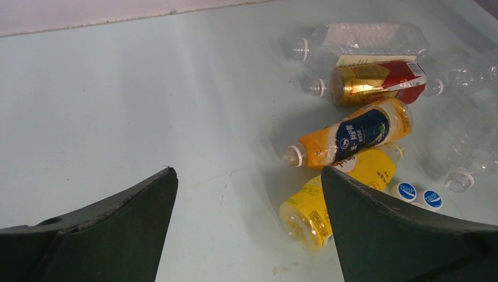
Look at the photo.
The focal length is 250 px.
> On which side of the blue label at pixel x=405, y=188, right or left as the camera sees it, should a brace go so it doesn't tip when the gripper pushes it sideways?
Right.
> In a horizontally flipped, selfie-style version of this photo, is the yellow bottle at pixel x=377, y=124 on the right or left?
Left.
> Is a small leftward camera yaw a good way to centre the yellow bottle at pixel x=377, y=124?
No.
